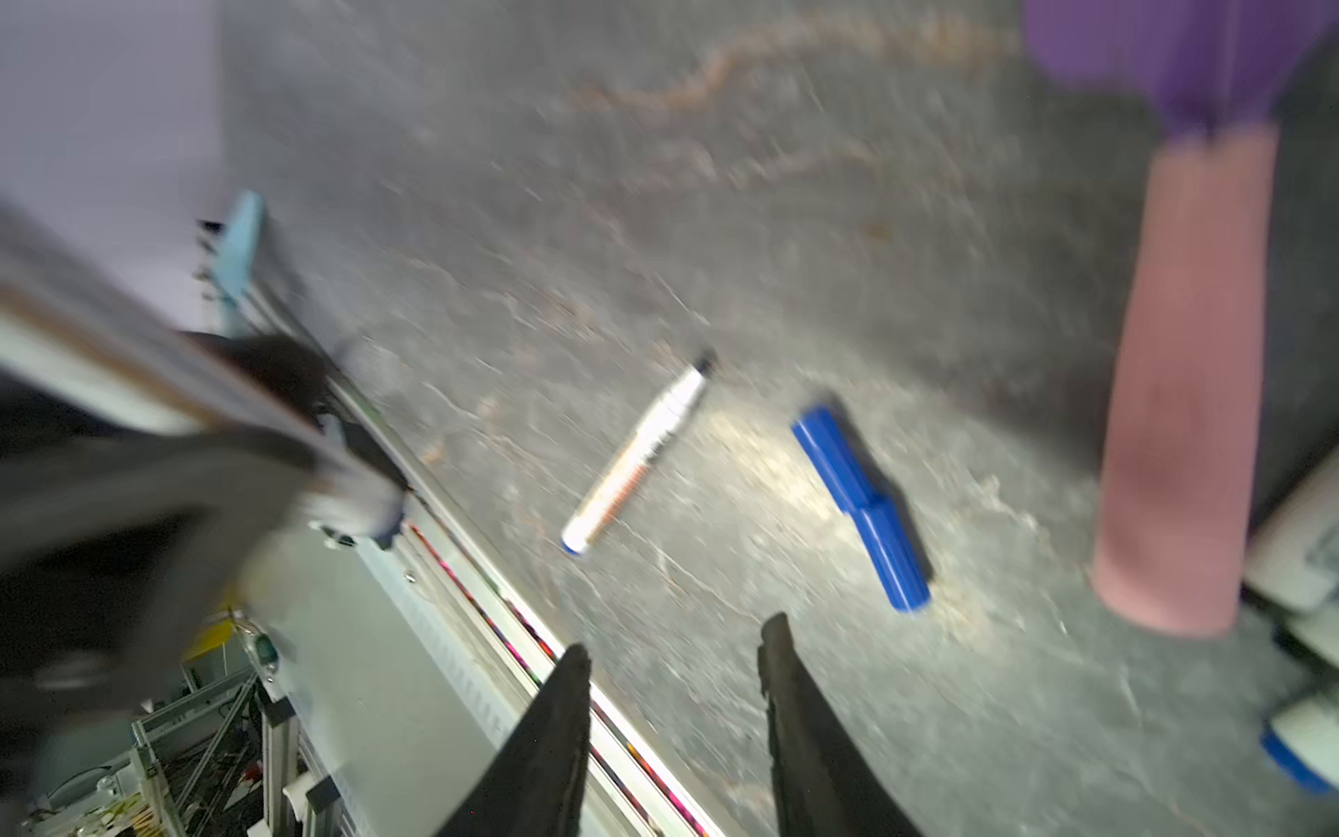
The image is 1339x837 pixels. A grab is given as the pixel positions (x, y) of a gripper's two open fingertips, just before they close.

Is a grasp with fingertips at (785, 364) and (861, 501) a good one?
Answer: No

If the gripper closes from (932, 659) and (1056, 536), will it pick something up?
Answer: No

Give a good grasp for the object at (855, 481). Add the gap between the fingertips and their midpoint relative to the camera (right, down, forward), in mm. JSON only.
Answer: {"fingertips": [[823, 521], [921, 476]], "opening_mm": 37, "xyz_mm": [66, 31, 161]}

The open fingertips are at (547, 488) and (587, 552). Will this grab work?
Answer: No

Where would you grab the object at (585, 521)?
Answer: [[615, 437], [660, 494]]

